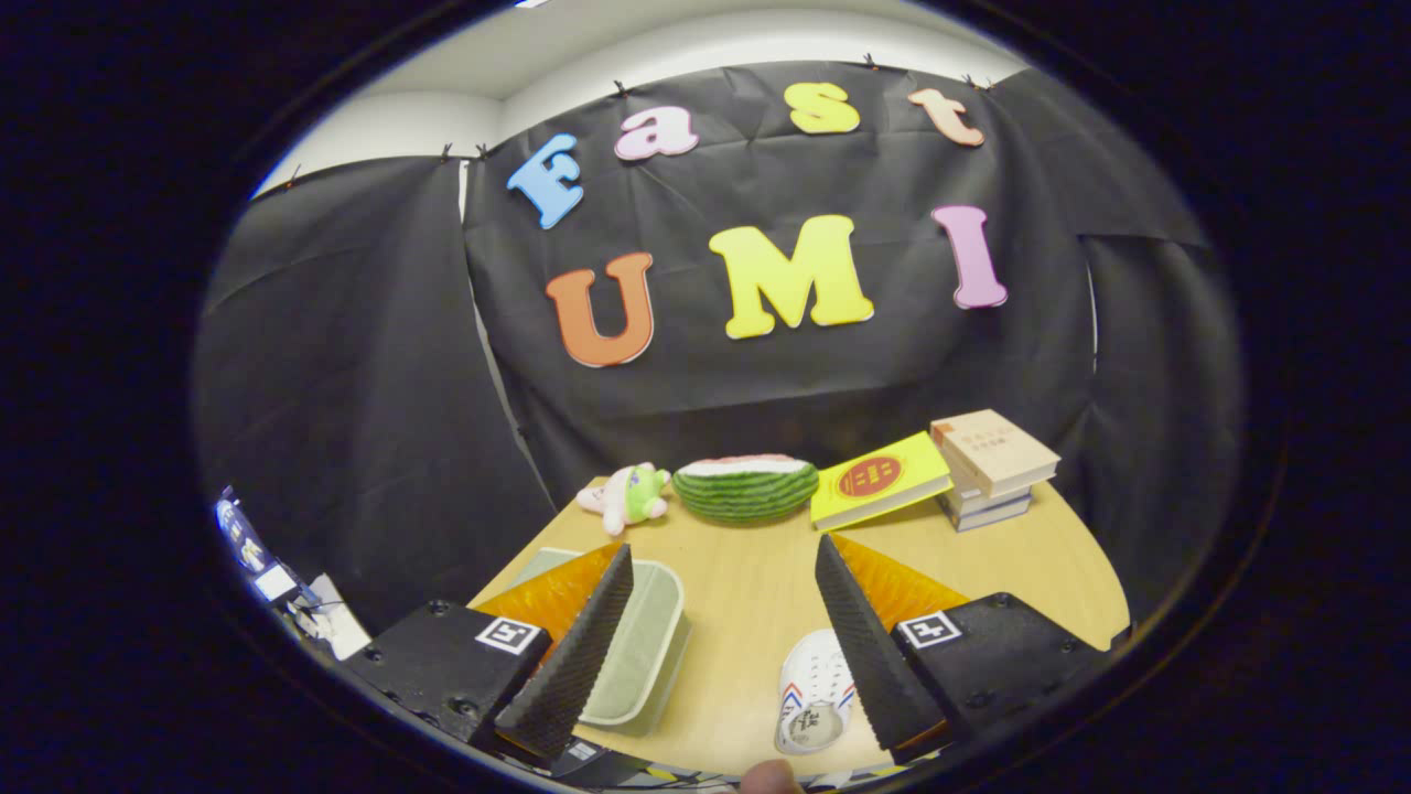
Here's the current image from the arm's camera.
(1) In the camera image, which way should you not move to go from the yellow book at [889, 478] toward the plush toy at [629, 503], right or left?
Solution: Right
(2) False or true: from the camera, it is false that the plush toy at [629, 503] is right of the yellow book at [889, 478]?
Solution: True
